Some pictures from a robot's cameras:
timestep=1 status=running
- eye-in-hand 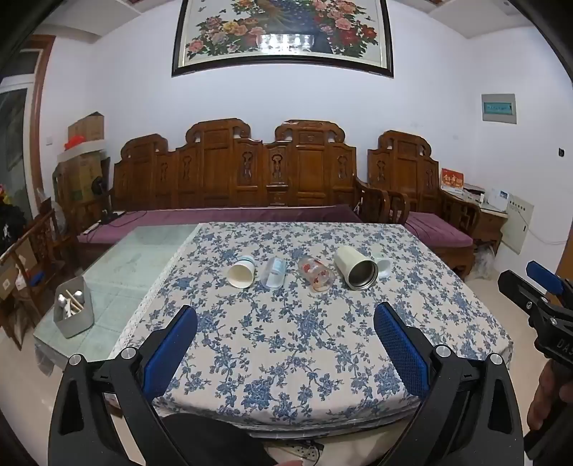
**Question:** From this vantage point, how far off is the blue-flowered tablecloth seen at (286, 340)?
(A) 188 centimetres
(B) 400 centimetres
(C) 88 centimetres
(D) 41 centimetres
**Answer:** D

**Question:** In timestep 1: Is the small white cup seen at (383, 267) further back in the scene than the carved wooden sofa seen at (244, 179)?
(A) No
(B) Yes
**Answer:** A

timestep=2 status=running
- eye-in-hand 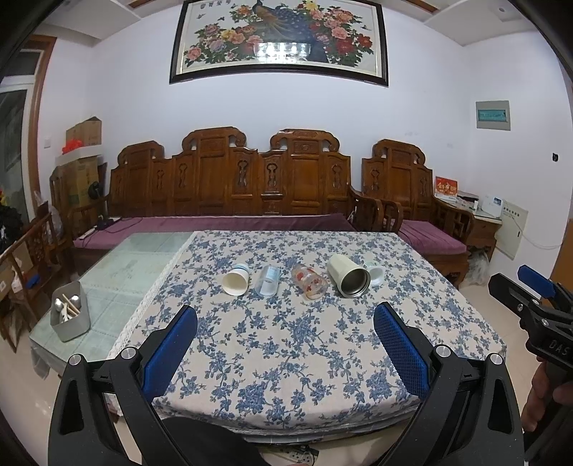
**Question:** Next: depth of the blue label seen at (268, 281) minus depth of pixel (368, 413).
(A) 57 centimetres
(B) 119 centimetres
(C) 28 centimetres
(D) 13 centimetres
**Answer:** C

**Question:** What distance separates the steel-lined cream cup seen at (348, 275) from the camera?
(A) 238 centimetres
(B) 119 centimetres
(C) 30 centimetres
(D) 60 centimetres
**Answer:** D

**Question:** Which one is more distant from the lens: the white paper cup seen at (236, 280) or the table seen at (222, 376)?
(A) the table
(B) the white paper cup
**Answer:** B

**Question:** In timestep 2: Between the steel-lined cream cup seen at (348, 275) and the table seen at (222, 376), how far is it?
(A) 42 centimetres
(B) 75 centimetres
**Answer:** A

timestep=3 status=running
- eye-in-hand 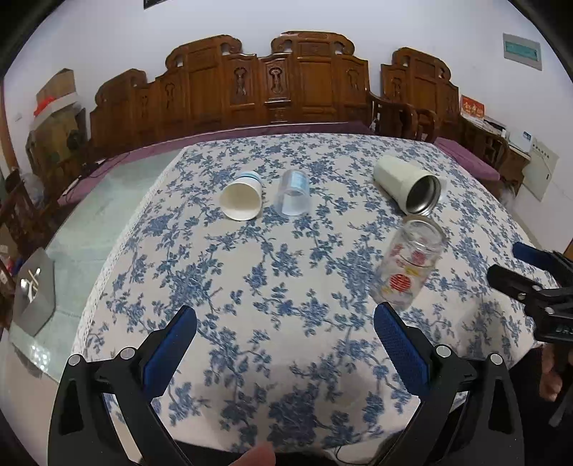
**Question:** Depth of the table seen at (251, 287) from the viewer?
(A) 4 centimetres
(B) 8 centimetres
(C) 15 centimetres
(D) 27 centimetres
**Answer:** D

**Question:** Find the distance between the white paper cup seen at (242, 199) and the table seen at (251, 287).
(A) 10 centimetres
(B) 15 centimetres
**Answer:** B

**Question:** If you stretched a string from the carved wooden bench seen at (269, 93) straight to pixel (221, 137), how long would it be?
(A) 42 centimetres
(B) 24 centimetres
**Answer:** A

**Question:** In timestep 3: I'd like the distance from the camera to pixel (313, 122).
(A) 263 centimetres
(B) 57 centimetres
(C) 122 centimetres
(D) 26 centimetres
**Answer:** C

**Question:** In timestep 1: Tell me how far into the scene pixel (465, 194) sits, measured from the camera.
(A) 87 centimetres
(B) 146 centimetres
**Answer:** B

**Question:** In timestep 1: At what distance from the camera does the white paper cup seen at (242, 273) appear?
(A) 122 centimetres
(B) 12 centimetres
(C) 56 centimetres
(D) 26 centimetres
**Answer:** C

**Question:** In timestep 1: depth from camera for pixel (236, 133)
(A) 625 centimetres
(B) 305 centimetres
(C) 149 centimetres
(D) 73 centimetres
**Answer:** C

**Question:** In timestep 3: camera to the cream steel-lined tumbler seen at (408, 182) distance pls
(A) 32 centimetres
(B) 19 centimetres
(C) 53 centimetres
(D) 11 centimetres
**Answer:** A

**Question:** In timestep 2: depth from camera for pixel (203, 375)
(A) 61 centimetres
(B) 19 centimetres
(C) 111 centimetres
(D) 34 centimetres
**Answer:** D

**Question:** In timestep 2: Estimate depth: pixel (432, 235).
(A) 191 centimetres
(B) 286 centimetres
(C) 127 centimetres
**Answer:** C

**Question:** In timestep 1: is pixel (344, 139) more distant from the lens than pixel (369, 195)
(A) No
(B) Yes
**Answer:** B

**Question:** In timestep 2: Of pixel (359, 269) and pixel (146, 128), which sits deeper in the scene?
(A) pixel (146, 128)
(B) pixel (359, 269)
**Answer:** A

